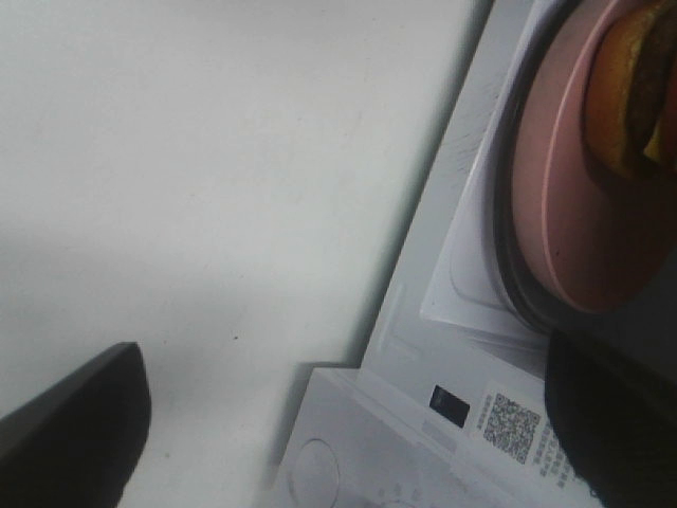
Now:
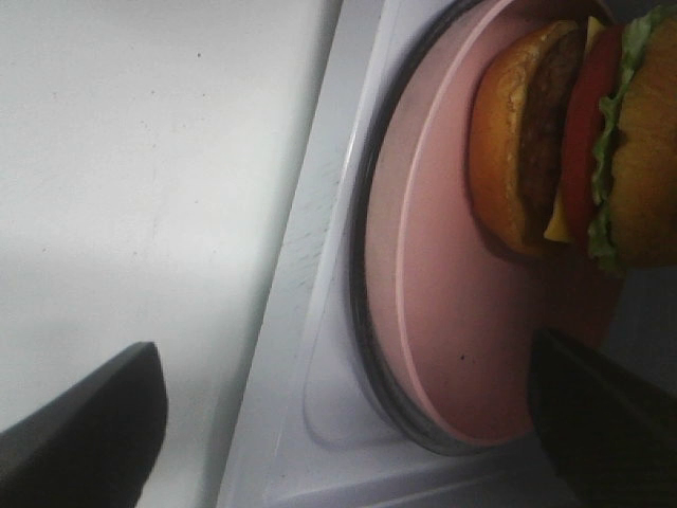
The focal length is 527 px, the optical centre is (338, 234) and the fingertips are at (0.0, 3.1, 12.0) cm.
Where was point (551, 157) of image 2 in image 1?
[657, 93]
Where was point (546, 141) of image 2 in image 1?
[654, 81]
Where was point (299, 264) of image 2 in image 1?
[458, 156]
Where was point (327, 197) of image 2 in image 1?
[487, 107]
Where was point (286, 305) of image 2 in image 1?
[443, 186]
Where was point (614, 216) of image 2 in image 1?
out of view
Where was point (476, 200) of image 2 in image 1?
[588, 128]
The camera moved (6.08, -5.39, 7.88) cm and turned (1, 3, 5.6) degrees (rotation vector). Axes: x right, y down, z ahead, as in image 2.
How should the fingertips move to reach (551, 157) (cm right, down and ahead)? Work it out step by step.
Match in image 1: (657, 93)
Lens distortion: small
With the camera's turn undone = (657, 93) rotated by (-1, -3, -5.6) degrees = (605, 79)
Shift in y = 79 - 157 = -78 px
Pixels from centre = 79 - 234 = -155 px
Depth = (focal length · move down - pixels from centre · move ahead) / shift = (527 · (-5.39) - (-155) · 7.88) / (-78) = (-2840.53 - (-1221.4)) / (-78) = -1619.13 / (-78) = 20.8 cm
Right of the camera = (x - centre x) · depth / focal length = (551 - 338) · 20.8 / 527 = 8.4 cm
Down from the camera = (y - centre y) · depth / focal length = (157 - 234) · 20.8 / 527 = -3.0 cm
Offset = (right, down, depth) - fingertips = (8.4, -3.0, 20.8) - (0.0, 3.1, 12.0) = (8.4, -6.1, 8.8) cm
If I closed now, would that point be between the fingertips? no
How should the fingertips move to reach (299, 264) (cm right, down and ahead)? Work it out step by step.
Match in image 1: (458, 156)
Lens distortion: small
With the camera's turn undone = (458, 156) rotated by (-1, -3, -5.6) degrees = (421, 156)
Shift in x = 421 - 299 = 122 px
Pixels from centre = 421 - 338 = 83 px
Depth = (focal length · move right - pixels from centre · move ahead) / shift = (527 · 6.08 - 83 · 7.88) / 122 = (3204.16 - 654.04) / 122 = 2550.12 / 122 = 20.9 cm
Right of the camera = (x - centre x) · depth / focal length = (299 - 338) · 20.9 / 527 = -1.5 cm
Down from the camera = (y - centre y) · depth / focal length = (264 - 234) · 20.9 / 527 = 1.2 cm
Offset = (right, down, depth) - fingertips = (-1.5, 1.2, 20.9) - (0.0, 3.1, 12.0) = (-1.5, -1.9, 8.9) cm
If I closed now, would that point be between the fingertips? no
